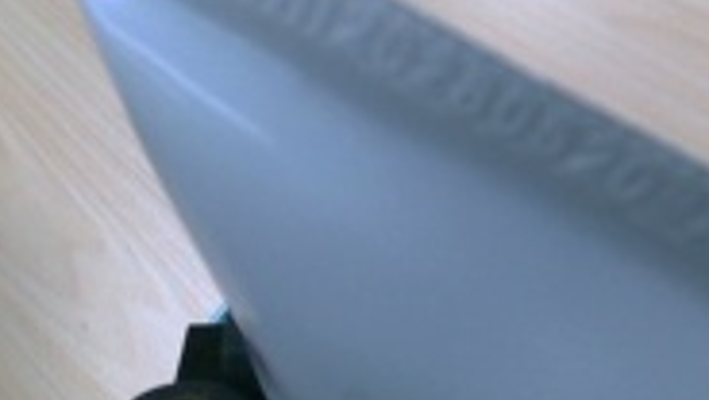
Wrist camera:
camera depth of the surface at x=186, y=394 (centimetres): 8.0
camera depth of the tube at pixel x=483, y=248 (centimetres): 5.3
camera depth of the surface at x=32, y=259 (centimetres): 34.0
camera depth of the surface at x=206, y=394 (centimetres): 8.0
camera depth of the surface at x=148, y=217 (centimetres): 34.6
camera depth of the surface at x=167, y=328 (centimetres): 31.5
